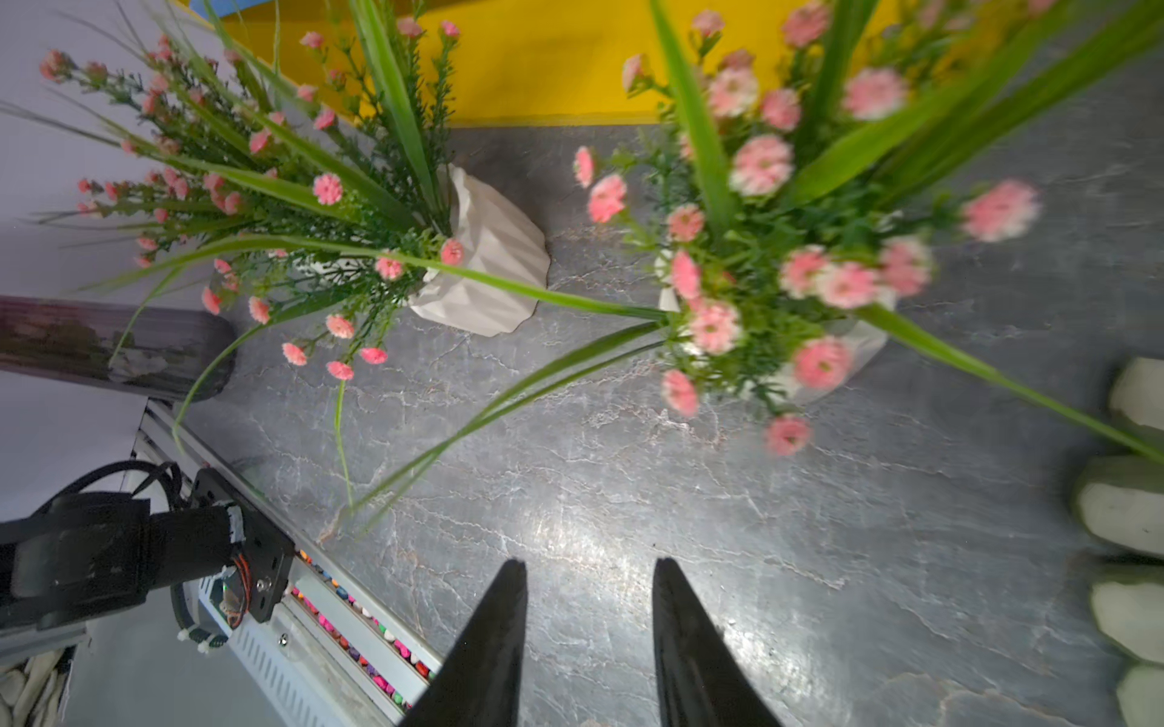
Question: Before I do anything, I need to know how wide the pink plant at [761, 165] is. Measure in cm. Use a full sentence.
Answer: To fit around the pink plant at [761, 165], the fingers should spread 1.2 cm.

